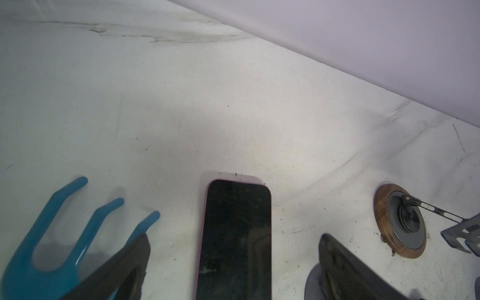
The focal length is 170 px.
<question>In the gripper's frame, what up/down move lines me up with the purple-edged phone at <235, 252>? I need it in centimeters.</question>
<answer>Down 6.5 cm.</answer>
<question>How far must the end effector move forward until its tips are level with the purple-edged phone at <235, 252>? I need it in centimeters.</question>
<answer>Around 3.7 cm.</answer>
